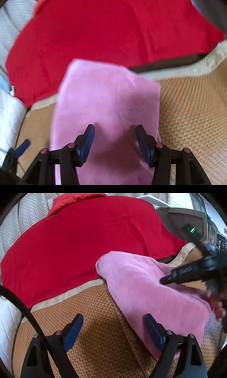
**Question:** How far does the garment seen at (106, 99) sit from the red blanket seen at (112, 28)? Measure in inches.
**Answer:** 8.4 inches

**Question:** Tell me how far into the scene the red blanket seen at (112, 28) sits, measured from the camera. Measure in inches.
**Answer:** 9.3 inches

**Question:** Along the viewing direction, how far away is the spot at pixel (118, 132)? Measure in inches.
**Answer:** 5.0 inches

